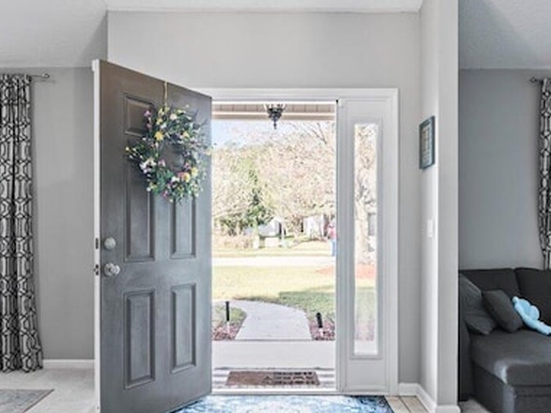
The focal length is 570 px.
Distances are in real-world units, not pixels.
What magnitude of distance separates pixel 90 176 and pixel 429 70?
2.99 meters

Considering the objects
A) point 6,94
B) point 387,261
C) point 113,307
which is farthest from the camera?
point 6,94

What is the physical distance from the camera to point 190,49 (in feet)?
14.1

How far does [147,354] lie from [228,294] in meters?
4.94

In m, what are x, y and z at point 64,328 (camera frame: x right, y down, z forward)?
(-1.86, 1.08, 4.99)

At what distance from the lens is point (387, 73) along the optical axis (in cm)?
428

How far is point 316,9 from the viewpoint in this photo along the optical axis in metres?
4.29

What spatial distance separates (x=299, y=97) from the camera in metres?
4.26

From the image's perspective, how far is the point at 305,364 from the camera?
5.27 m

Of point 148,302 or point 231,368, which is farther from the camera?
point 231,368

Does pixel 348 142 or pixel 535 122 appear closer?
pixel 348 142

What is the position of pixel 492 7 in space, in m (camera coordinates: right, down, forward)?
(1.59, -1.45, 4.22)

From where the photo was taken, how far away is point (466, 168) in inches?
197

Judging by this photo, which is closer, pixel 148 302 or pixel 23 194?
pixel 148 302

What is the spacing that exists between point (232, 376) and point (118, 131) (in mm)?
2407

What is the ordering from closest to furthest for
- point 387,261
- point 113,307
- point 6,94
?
1. point 113,307
2. point 387,261
3. point 6,94

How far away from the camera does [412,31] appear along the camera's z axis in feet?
14.1

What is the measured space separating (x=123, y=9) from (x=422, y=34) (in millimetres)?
2208

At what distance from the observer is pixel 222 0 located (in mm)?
4204

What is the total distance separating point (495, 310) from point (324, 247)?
4637 millimetres

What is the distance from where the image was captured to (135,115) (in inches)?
140

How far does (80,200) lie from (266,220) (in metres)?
4.00

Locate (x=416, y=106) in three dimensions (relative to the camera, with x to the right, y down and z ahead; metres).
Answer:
(1.05, -0.74, 4.24)
